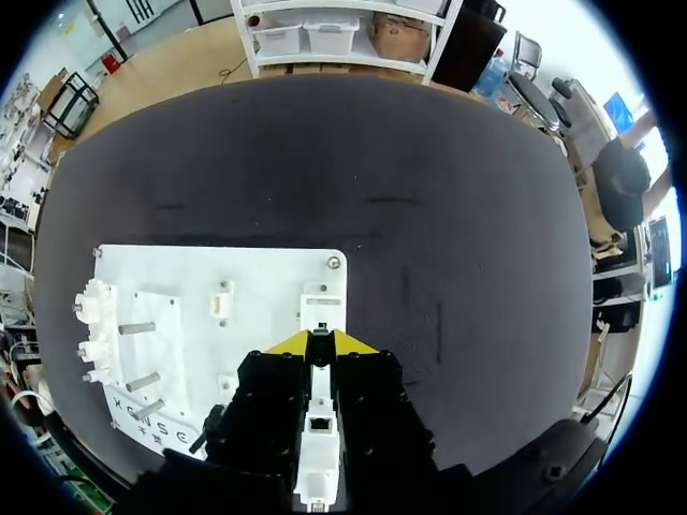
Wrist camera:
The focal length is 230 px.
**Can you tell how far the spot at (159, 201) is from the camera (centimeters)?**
18.4 cm.

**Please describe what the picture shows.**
A robot gripper is positioned over a board fitted with sockets and metal pegs on a dark table, with shelving, chairs and a person in the surrounding room.

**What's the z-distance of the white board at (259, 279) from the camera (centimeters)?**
16.6 cm.

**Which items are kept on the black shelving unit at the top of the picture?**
The shelving unit is white, not black; it holds bins and a brown box.

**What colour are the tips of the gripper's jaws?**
Yellow.

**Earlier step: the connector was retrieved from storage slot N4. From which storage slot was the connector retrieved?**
The connector was retrieved from storage slot N4.

